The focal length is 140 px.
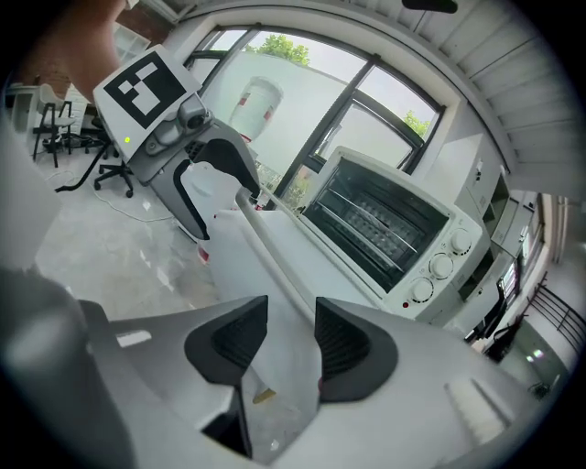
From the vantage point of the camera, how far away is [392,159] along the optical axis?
1.107m

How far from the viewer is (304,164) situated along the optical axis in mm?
1197

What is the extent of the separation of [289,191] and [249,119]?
0.750m

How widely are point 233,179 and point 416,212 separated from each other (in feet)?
3.247

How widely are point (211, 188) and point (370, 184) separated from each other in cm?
89.9

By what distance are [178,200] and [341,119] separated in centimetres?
155.6

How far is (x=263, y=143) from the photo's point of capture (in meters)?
1.239

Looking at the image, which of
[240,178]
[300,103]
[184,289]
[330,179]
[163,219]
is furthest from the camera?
[300,103]

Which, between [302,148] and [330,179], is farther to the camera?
[302,148]

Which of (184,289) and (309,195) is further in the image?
(184,289)

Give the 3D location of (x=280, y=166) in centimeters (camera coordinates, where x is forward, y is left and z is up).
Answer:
(126.7, 8.9, 62.8)

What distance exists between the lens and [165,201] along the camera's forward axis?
4.50 inches

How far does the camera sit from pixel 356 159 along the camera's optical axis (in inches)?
12.31

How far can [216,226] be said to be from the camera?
222mm

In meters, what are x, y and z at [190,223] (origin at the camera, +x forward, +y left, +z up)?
(0.138, 0.112, 0.008)

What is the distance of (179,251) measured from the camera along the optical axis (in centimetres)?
74.9

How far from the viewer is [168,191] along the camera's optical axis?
0.114 metres

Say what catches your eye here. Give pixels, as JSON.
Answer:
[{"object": "oven", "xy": [385, 228]}]
